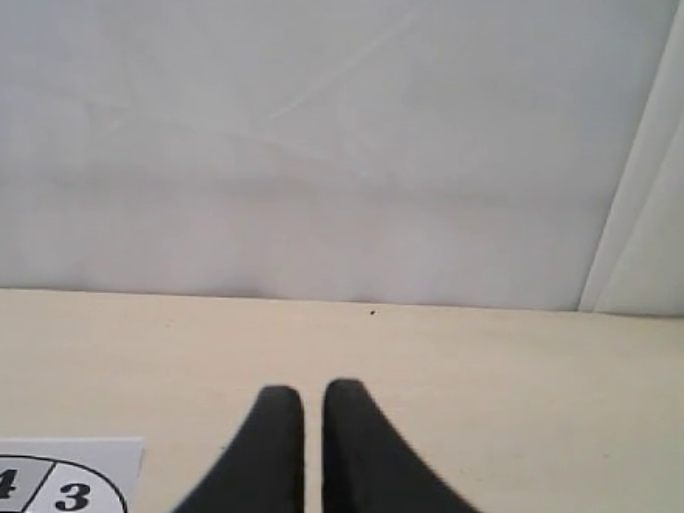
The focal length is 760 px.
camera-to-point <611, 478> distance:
513 mm
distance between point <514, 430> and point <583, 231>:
251 mm
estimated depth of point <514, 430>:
554 mm
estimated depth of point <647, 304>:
757 mm
